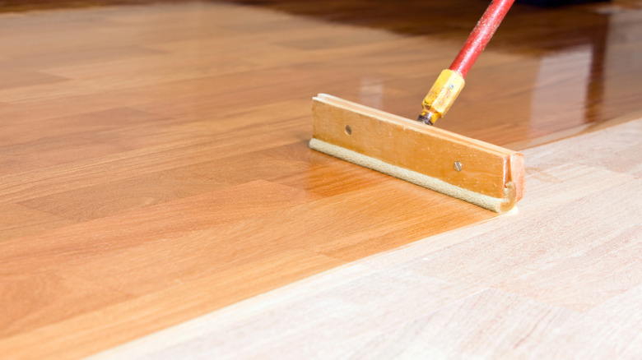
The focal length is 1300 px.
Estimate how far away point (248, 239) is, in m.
1.438
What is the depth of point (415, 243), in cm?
144.3
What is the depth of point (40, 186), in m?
1.569
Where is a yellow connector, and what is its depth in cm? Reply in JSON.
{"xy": [441, 96], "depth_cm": 168.3}
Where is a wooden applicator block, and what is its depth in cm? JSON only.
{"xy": [419, 153], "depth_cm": 161.6}
